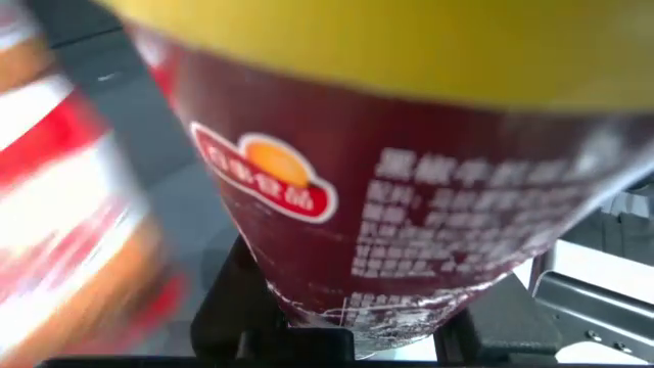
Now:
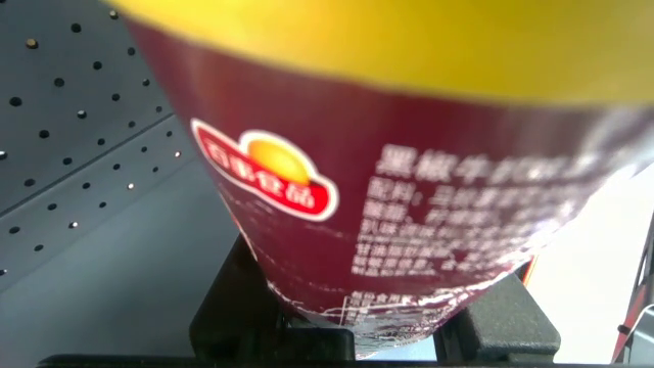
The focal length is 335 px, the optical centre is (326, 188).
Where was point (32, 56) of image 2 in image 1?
out of view
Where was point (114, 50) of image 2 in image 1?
out of view
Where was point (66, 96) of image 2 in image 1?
out of view
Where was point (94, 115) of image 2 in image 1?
out of view
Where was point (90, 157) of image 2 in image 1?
[90, 28]
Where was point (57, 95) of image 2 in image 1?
out of view
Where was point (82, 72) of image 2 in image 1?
out of view
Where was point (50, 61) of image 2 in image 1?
out of view
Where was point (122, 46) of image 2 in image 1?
out of view
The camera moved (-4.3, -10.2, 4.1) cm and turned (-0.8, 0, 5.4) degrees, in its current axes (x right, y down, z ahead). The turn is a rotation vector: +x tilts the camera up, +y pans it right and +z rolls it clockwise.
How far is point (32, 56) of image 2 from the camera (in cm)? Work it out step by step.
Match in image 1: out of view, so can't triangulate
Depth by eye ≈ 19.6 cm
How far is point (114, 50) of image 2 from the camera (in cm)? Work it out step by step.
Match in image 1: out of view, so can't triangulate
Depth by eye ≈ 22.7 cm
